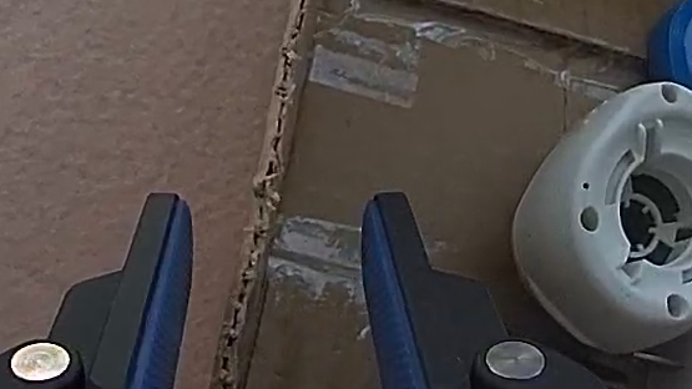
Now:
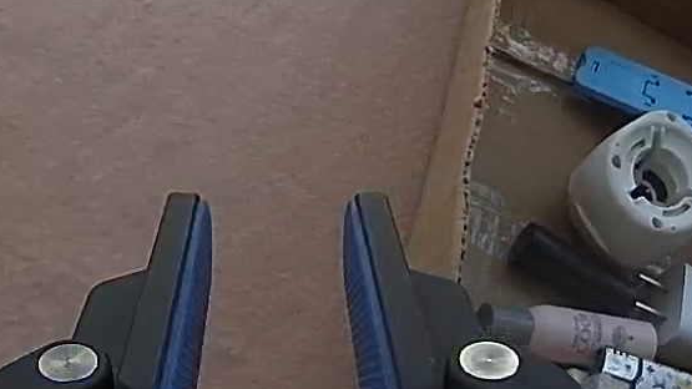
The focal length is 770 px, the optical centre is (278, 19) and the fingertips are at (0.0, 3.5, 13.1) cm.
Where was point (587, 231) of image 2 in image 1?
[553, 319]
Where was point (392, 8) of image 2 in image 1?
out of view
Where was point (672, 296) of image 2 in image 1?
[691, 366]
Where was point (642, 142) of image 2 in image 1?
[628, 156]
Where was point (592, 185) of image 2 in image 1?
[551, 248]
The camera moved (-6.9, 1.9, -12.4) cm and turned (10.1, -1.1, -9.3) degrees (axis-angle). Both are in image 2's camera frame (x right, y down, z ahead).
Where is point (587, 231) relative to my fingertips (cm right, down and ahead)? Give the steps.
Same point in image 1: (553, 319)
Lens distortion: significant, but it mostly cancels in the depth
With the camera's turn undone = (553, 319) rotated by (-10.1, 1.1, 9.3) degrees = (528, 539)
Shift in y = 539 - 231 = 308 px
Pixels from centre = 539 - 19 = 520 px
Depth = (focal length * move down - pixels from centre * move ahead) / shift = (770 * 1.9 - 520 * (-12.4)) / 308 = (1463 - (-6448)) / 308 = 7911 / 308 = 25.7 cm
Right of the camera ≈ 11.3 cm
Down from the camera ≈ 7.7 cm
From the fingertips = (right, down, depth) - fingertips = (11.3, 7.7, 25.7) - (0.0, 3.5, 13.1) = (11.3, 4.2, 12.6) cm
Between the fingers? no
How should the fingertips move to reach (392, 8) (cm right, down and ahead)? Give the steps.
Same point in image 1: out of view, so can't triangulate
Estimated depth ≈ 34.7 cm
Right of the camera = (x - centre x) * depth / focal length = (392 - 278) * 34.7 / 770 = 5.1 cm
Down from the camera = (y - centre y) * depth / focal length = (8 - 19) * 34.7 / 770 = -0.5 cm
From the fingertips = (right, down, depth) - fingertips = (5.1, -0.5, 34.7) - (0.0, 3.5, 13.1) = (5.1, -4.0, 21.6) cm
Between the fingers? no
